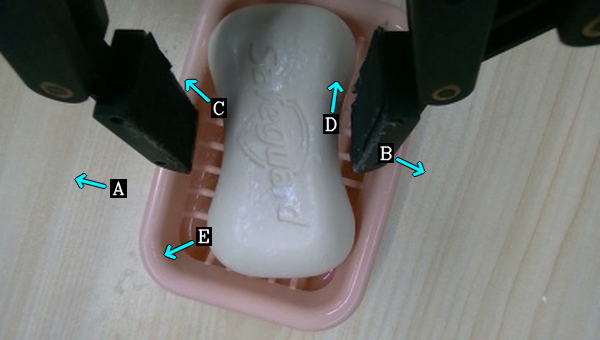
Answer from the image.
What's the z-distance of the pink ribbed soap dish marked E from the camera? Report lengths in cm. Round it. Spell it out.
Eleven centimetres
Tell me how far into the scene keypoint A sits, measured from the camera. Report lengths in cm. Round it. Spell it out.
Fourteen centimetres
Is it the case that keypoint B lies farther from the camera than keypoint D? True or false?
True
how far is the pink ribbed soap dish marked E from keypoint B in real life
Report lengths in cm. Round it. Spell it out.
Eleven centimetres
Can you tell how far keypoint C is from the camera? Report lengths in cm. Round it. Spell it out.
Eleven centimetres
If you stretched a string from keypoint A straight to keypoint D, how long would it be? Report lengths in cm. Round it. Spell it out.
Thirteen centimetres
